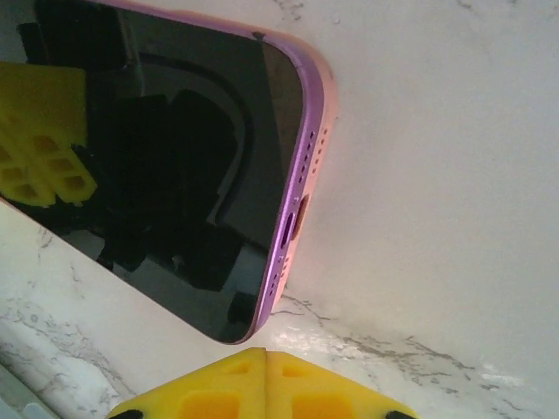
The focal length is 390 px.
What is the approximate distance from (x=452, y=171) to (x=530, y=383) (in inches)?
1.91

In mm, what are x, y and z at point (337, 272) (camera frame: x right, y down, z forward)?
(14, 16, 98)

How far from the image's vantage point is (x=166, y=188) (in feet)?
0.32

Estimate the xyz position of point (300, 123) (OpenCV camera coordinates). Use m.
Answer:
(0.004, -0.016, 0.075)

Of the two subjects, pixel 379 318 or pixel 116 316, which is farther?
pixel 116 316

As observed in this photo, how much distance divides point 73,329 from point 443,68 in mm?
157

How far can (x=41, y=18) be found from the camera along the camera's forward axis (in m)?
0.10

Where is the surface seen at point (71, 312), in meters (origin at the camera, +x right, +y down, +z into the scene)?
(-0.083, 0.041, 0.152)

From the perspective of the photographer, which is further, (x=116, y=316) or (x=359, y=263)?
(x=116, y=316)

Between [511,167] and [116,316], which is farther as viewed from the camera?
[116,316]

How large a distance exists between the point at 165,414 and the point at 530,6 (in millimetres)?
94

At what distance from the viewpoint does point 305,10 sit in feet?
0.29

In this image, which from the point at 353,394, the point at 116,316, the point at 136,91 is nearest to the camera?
the point at 353,394

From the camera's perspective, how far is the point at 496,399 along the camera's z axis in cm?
8.8

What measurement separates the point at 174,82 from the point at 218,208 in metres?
0.03

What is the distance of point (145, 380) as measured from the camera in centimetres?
14.1

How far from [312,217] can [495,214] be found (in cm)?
3.9

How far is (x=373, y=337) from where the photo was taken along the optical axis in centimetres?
9.8

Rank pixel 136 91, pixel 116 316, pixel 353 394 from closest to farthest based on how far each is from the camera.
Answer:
pixel 353 394
pixel 136 91
pixel 116 316

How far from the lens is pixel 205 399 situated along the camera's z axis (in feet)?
0.23

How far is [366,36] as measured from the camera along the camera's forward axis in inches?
3.30

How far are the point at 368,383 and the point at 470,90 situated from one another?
73 millimetres

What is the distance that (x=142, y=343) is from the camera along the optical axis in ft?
0.45
